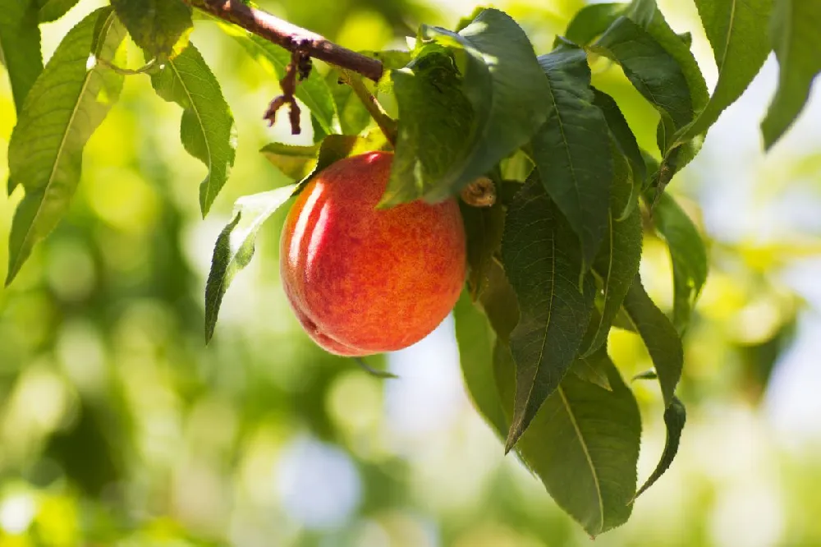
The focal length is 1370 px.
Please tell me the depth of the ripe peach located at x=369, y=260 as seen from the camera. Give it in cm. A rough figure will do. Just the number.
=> 49
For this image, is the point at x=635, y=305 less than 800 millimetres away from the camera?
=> yes
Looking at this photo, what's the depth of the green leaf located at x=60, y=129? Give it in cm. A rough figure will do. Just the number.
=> 50
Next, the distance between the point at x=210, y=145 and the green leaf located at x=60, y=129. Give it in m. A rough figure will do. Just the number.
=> 0.05
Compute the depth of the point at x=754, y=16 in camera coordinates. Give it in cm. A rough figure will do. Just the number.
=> 44
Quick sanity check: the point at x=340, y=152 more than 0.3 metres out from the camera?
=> yes
